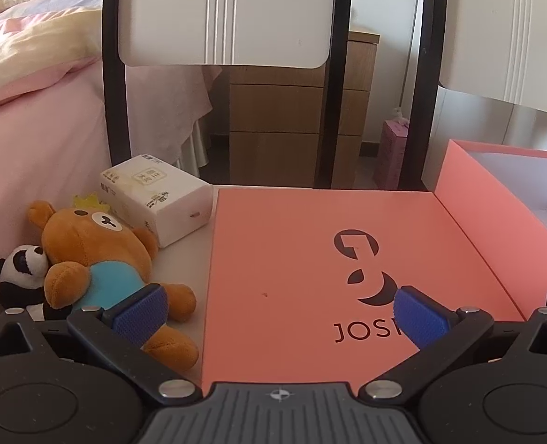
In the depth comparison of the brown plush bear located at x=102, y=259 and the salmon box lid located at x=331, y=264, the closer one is the brown plush bear.
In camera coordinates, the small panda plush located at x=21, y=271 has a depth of 24.1 cm.
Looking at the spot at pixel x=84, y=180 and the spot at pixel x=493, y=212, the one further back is the spot at pixel x=84, y=180.
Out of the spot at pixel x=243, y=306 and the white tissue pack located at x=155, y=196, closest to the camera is the spot at pixel x=243, y=306.
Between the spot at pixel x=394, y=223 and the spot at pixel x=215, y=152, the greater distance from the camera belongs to the spot at pixel x=215, y=152.
